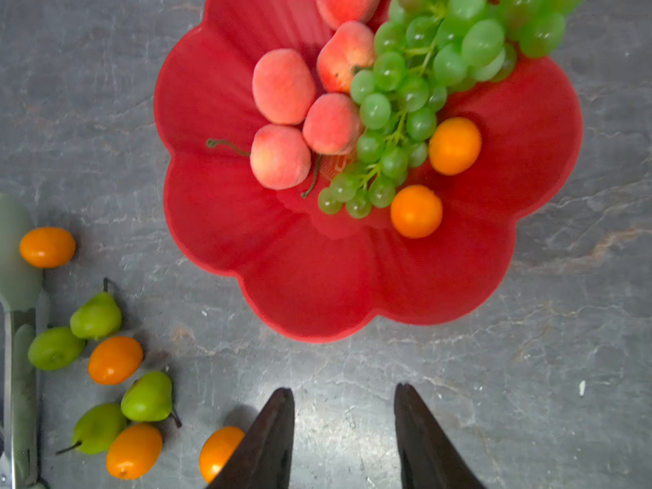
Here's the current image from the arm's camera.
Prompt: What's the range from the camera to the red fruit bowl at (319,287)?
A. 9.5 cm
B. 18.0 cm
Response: B

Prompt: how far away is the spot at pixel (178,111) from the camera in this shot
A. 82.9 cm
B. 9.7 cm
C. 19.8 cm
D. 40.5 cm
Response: C

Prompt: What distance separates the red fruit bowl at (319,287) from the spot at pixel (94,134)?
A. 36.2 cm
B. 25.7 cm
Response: B

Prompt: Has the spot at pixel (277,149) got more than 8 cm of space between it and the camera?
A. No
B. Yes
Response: B

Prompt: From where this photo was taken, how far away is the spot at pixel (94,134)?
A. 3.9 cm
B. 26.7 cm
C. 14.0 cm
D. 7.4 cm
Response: B

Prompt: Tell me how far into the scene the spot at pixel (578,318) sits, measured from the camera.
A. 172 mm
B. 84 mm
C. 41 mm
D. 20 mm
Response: A

